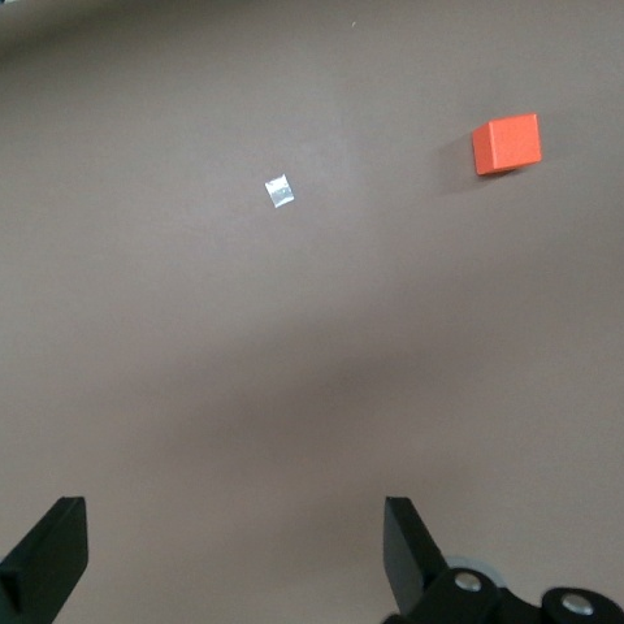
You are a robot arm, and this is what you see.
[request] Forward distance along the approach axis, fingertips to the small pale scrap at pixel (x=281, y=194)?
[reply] 41.5 cm
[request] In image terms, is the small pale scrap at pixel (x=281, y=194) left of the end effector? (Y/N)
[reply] N
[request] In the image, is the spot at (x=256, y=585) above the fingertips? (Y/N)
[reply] N
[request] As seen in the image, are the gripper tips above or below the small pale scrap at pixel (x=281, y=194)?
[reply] below
